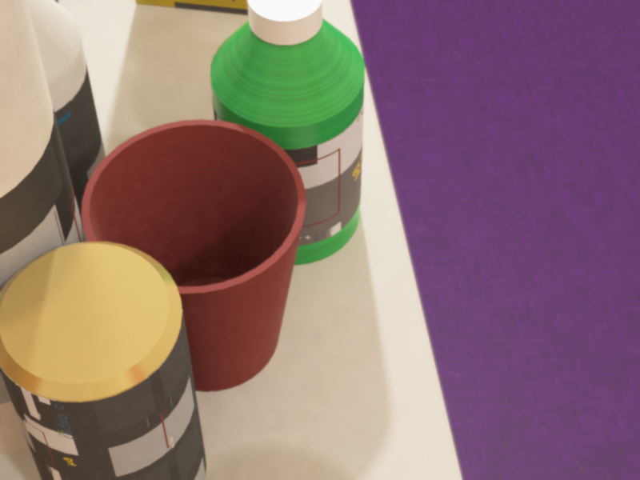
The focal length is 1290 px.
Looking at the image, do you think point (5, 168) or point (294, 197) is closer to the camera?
point (5, 168)

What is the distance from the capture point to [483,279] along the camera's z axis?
5.100ft

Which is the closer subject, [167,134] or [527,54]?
[167,134]

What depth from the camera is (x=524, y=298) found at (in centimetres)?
153.7

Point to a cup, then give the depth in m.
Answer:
[208,234], 0.573 m

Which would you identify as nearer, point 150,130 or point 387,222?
point 150,130

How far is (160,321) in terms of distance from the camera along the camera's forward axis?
436 millimetres

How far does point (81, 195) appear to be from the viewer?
58.1 centimetres

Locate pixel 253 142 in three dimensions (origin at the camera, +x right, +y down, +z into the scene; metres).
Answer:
(-0.027, -0.040, 0.528)

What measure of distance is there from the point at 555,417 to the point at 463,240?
26.4cm

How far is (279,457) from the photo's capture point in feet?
1.77

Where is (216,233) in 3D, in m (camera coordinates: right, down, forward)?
(-0.046, -0.003, 0.573)

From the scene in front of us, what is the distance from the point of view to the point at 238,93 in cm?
52.9

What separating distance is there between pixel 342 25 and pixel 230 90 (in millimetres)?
185

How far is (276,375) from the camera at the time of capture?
22.26 inches

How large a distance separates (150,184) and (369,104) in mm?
163

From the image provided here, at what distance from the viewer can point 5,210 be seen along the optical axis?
17.02 inches

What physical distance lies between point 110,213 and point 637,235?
1.17 meters
